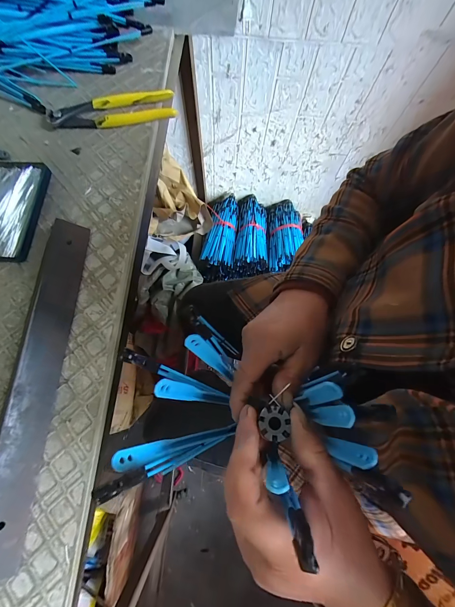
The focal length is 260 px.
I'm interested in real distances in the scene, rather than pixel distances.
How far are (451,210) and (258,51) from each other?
64.7cm

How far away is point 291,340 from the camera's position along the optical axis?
21.9 cm

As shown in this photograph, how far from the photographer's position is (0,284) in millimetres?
288

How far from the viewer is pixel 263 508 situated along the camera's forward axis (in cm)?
14.1

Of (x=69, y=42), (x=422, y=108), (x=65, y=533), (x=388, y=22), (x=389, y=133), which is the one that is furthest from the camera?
(x=389, y=133)

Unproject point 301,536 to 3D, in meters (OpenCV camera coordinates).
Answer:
(0.033, 0.105, 0.121)

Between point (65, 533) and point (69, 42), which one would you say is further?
point (69, 42)

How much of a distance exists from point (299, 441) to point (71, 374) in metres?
0.222

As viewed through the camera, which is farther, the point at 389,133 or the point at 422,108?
the point at 389,133

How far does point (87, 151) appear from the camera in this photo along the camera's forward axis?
13.37 inches

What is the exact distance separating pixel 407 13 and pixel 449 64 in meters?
0.170

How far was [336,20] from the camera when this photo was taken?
510 millimetres

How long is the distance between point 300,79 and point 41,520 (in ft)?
2.859

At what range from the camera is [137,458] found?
175mm

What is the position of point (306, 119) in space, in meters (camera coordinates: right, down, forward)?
(0.212, -0.497, 0.711)

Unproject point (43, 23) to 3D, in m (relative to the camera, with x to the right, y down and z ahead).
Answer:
(-0.252, -0.383, 0.354)

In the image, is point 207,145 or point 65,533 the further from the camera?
point 207,145

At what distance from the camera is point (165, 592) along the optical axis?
771 millimetres

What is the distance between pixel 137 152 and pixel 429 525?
1.483ft

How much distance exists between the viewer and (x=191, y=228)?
37.74 inches

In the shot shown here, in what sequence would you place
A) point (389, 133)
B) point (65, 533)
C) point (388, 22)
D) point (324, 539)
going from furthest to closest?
point (389, 133)
point (388, 22)
point (65, 533)
point (324, 539)

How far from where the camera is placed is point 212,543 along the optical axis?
2.791 ft

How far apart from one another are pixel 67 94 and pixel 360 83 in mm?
624
